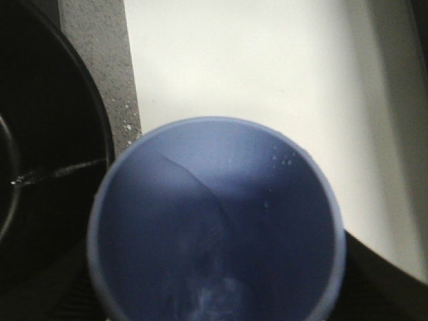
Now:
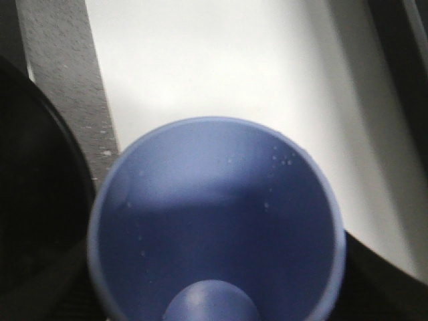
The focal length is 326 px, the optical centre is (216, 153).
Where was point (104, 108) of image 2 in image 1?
[130, 83]
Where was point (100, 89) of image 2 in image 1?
[128, 65]
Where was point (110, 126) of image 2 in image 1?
[133, 101]
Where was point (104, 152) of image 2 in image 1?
[126, 126]
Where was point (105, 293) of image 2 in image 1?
on the gripper
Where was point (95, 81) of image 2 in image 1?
[124, 58]
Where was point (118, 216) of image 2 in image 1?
moved
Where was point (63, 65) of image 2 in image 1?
[95, 38]
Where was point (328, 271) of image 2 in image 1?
on the gripper
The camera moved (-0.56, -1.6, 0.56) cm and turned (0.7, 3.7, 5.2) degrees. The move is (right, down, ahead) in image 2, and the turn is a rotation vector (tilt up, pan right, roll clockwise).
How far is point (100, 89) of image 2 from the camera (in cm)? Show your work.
Same point in image 1: (128, 65)
Lens distortion: small
With the camera's turn undone = (128, 65) rotated by (-0.7, -3.7, -5.2) degrees = (98, 77)
Parallax in y = 77 - 89 = -12 px
Pixels from centre = 77 - 153 = -76 px
Depth = (focal length * move down - pixels from centre * move ahead) / parallax = (326 * (-1.6) - (-76) * 0.56) / (-12) = (-521.6 - (-42.56)) / (-12) = -479.04 / (-12) = 39.9 cm
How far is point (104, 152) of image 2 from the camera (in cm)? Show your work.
Same point in image 1: (126, 126)
Lens distortion: small
With the camera's turn undone = (126, 126) rotated by (-0.7, -3.7, -5.2) degrees = (101, 139)
Parallax in y = 139 - 152 = -13 px
Pixels from centre = 139 - 153 = -14 px
Depth = (focal length * move down - pixels from centre * move ahead) / parallax = (326 * (-1.6) - (-14) * 0.56) / (-13) = (-521.6 - (-7.84)) / (-13) = -513.76 / (-13) = 39.5 cm
